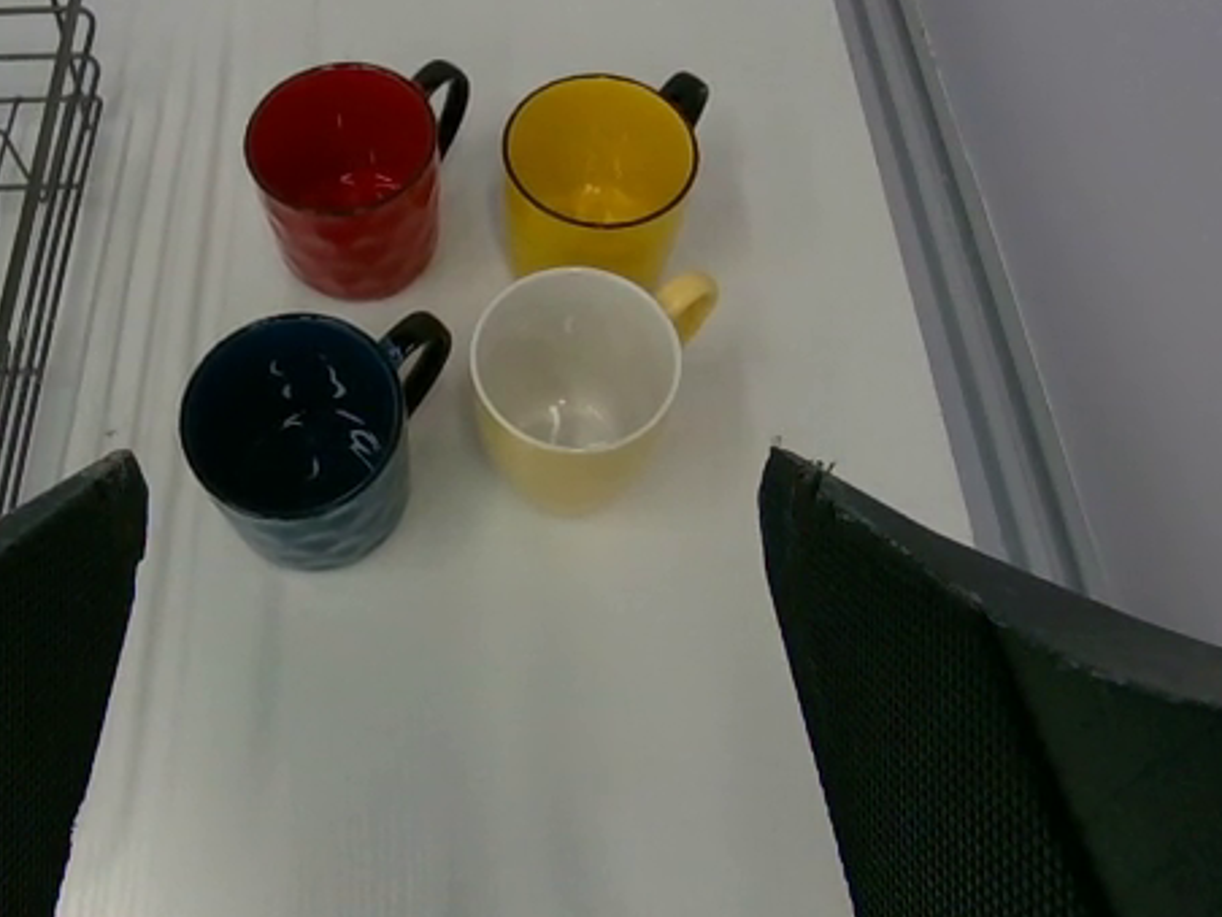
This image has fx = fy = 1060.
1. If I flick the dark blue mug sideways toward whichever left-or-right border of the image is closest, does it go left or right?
left
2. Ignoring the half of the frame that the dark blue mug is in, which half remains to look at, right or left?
right
